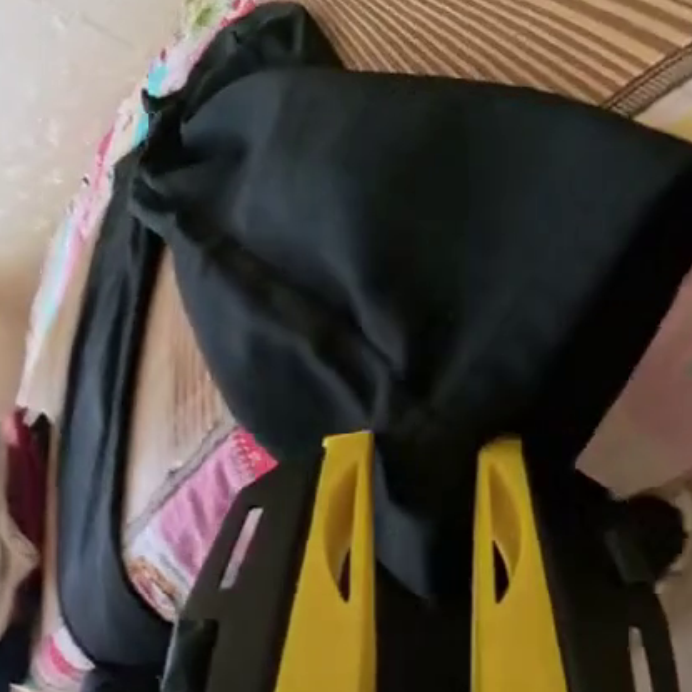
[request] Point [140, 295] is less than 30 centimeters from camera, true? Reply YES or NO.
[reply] NO
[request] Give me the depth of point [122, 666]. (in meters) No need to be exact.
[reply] 0.41 meters
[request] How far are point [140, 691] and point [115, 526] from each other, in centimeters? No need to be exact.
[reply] 24 centimeters
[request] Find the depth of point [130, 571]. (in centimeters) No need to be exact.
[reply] 35 centimeters
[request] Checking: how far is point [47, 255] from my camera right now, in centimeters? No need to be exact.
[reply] 189 centimeters
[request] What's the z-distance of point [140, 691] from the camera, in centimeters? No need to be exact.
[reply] 42 centimeters
